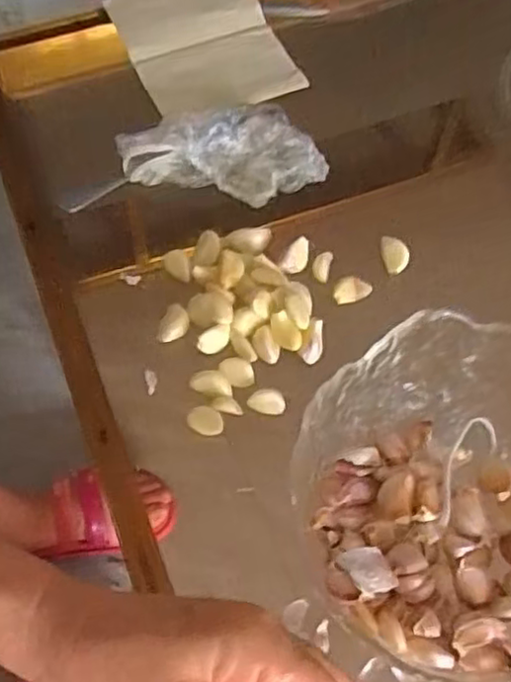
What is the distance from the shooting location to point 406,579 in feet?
1.120

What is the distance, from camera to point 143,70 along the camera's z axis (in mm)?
592

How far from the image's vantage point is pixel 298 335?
1.430 feet

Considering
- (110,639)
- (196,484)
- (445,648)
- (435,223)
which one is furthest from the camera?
(435,223)

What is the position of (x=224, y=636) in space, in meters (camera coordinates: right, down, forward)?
(-0.011, 0.107, 0.226)

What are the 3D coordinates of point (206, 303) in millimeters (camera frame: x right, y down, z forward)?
(-34, -23, 446)

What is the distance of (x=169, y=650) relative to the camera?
22.1cm

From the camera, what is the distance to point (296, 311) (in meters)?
0.448

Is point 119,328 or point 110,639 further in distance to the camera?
point 119,328

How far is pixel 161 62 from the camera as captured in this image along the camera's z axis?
59.6 cm

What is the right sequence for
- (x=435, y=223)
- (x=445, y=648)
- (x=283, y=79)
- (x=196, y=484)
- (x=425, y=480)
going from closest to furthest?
1. (x=445, y=648)
2. (x=425, y=480)
3. (x=283, y=79)
4. (x=196, y=484)
5. (x=435, y=223)

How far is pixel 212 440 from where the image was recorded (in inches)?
33.32

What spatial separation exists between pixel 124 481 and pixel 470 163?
773mm

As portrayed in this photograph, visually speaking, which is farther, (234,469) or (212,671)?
(234,469)

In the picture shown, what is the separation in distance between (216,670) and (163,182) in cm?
38.6

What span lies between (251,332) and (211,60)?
281 millimetres

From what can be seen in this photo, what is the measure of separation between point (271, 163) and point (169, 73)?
13.7cm

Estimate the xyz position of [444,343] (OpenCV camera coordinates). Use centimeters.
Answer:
(10.6, 0.3, 38.5)

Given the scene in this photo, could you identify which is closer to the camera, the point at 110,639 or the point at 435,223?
the point at 110,639

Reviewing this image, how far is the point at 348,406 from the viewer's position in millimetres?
386

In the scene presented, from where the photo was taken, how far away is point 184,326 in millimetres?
455

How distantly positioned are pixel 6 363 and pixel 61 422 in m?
0.125

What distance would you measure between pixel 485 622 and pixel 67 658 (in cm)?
21.0
